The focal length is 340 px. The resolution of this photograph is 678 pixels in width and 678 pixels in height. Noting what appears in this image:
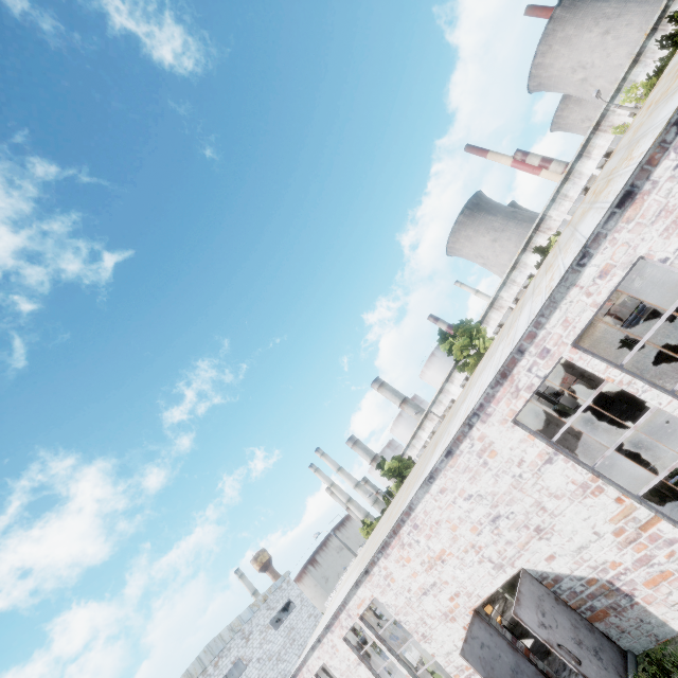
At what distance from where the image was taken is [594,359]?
5.93 metres

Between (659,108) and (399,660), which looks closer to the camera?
(659,108)

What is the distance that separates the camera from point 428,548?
930 centimetres

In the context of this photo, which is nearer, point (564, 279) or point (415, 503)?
point (564, 279)

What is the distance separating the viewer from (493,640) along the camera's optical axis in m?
8.48

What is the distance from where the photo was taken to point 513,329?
827 centimetres

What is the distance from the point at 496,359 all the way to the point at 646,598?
5156 millimetres

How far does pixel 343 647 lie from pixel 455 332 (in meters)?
19.0

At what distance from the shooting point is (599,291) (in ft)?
18.5

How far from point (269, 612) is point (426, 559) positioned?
3388 centimetres

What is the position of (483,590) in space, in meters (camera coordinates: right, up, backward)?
(3.66, -6.37, -8.58)

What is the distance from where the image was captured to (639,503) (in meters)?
6.11

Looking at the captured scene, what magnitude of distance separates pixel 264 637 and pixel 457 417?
1436 inches

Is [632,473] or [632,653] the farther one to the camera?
[632,473]

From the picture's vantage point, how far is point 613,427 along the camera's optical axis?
13.4 metres

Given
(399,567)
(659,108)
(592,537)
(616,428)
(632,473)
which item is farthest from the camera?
(616,428)

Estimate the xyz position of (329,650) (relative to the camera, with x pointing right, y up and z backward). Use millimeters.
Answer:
(-367, -12712, -13812)

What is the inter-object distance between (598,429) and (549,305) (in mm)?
13774

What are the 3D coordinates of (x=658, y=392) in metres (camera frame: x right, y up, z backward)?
(5.22, -0.87, -5.54)

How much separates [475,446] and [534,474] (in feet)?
4.03

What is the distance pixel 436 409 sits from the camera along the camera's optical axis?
46.3m

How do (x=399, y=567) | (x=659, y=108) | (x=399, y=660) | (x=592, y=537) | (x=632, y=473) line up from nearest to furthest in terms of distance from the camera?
(x=659, y=108)
(x=592, y=537)
(x=632, y=473)
(x=399, y=567)
(x=399, y=660)

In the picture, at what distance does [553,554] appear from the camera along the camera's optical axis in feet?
23.8
